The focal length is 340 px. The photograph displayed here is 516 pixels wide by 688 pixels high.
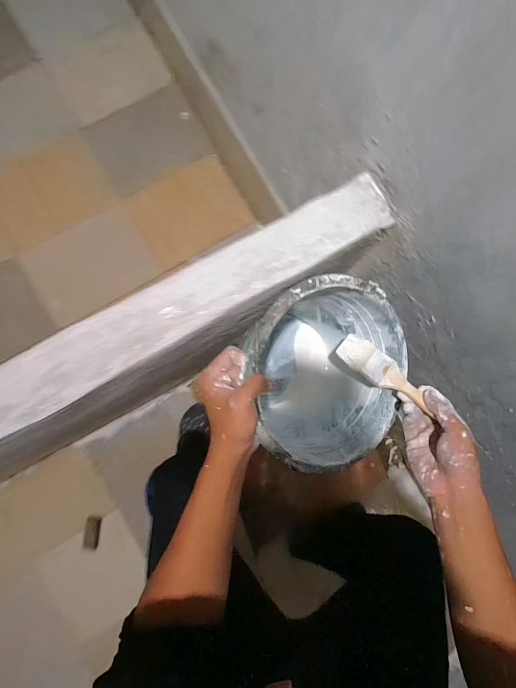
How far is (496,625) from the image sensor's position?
35.7 cm

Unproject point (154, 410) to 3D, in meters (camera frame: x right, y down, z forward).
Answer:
(-0.347, 0.224, 1.129)

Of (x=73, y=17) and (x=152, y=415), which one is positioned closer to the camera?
(x=152, y=415)

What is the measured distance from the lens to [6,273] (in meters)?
1.163

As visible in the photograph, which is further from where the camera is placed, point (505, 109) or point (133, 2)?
point (133, 2)

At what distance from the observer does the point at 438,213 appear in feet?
1.509

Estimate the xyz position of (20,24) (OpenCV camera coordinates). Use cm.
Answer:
(-88.8, -119.8, 126.1)

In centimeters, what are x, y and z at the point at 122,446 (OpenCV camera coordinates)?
(-45.1, 34.3, 112.3)

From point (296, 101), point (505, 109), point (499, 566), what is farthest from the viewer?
point (296, 101)

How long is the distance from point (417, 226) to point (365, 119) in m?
0.179

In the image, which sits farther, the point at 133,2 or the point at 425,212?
the point at 133,2

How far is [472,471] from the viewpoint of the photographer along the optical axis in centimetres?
39.6

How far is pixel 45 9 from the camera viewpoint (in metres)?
1.274

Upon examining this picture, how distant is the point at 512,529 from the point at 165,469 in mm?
798

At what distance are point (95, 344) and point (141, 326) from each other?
0.232 feet

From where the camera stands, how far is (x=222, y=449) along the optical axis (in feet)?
1.227

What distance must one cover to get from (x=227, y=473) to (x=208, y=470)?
0.073 feet

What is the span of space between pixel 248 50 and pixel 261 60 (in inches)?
1.94

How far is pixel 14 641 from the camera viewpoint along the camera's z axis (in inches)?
43.56

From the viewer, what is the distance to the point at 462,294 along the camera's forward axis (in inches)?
20.07

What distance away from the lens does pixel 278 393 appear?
1.919ft

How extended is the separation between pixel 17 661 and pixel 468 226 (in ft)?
5.598

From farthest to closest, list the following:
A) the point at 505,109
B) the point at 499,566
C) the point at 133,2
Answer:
the point at 133,2 > the point at 499,566 > the point at 505,109
